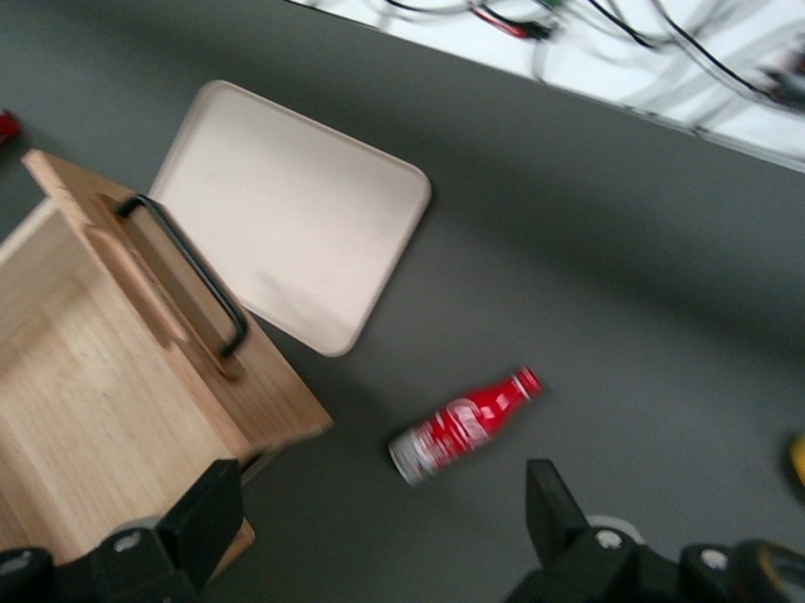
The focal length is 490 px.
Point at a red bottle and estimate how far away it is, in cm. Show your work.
Location: (466, 426)
Edge pixels: (395, 467), (536, 379)
Apparent span = √((536 − 395)² + (467 − 379)²) = 166 px
Physical span ≈ 19.0 cm
Depth = focal length × physical span ÷ apparent span = 490 × 19.0 ÷ 166 = 56.1 cm
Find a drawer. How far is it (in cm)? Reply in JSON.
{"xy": [102, 378], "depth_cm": 40.8}
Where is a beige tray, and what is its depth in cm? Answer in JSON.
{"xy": [296, 207], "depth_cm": 64.9}
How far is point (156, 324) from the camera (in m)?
0.299
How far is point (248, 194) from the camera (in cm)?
66.5
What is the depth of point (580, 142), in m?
0.573
